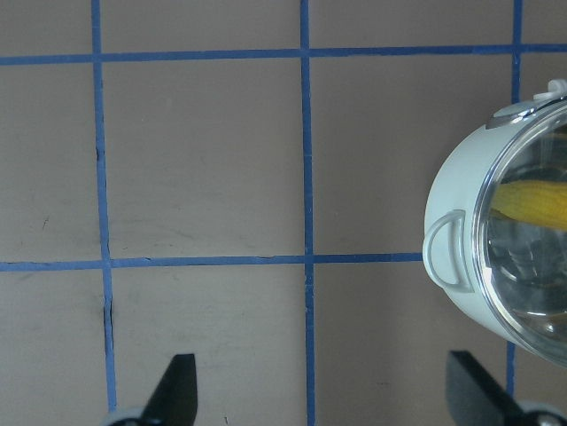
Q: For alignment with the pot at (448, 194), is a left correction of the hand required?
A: No
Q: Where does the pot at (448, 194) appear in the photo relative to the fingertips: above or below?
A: Above
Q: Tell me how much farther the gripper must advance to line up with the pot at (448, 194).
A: About 24.5 cm
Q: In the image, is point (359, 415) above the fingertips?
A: No
